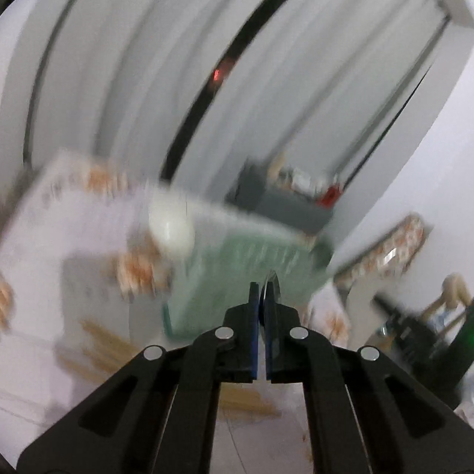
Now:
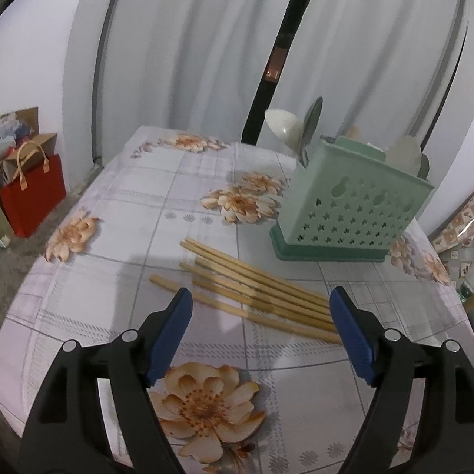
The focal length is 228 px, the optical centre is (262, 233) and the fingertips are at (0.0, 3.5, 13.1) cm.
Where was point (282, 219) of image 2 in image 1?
[171, 305]
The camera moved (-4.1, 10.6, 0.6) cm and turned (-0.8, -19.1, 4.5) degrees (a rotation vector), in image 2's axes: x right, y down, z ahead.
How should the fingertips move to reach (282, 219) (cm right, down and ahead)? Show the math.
Match in image 1: (171, 305)
Lens distortion: too large to triangulate
Depth by eye ≈ 27.0 cm
Right of the camera = (x - centre x) · depth / focal length = (282 - 262) · 27.0 / 228 = 2.4 cm
Down from the camera = (y - centre y) · depth / focal length = (219 - 233) · 27.0 / 228 = -1.7 cm
Offset = (right, down, depth) - fingertips = (2.4, -1.7, 27.0) - (0.0, 3.5, 13.1) = (2.4, -5.2, 13.9) cm
Between the fingers? no
